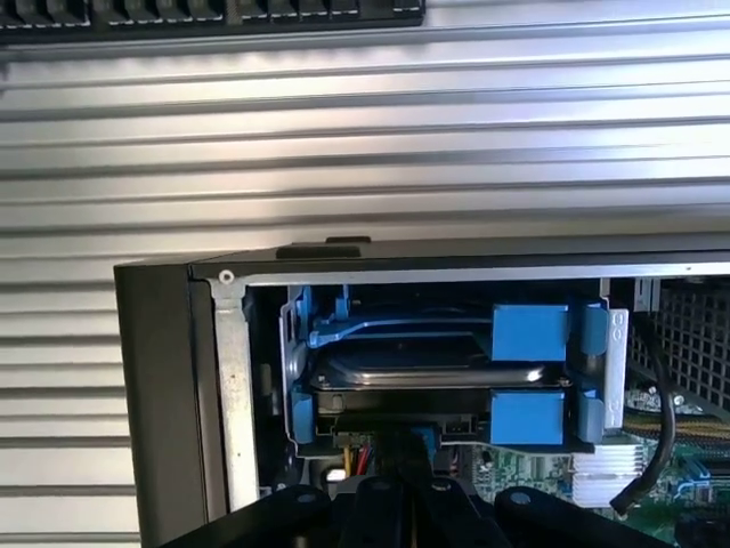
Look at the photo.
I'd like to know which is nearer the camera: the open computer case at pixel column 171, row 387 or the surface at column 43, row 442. the open computer case at pixel column 171, row 387
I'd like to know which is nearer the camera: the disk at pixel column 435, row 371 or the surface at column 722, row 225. the disk at pixel column 435, row 371
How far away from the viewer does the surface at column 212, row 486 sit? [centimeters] 15.6 cm
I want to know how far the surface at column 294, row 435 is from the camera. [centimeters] 16.2 cm
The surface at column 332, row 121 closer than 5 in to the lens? no
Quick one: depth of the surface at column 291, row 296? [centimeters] 17.2 cm
